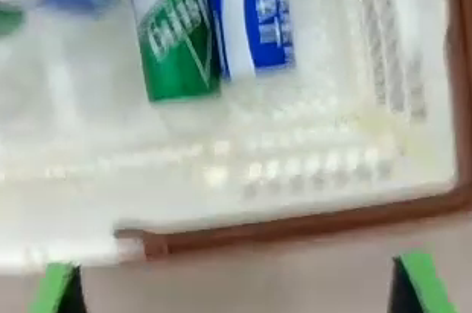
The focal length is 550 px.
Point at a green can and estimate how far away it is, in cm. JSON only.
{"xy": [172, 9], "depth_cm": 34.7}
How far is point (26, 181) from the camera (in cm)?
38.4
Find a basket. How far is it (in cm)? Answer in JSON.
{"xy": [424, 47], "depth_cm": 23.0}
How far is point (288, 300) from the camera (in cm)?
43.1
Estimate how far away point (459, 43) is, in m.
0.20
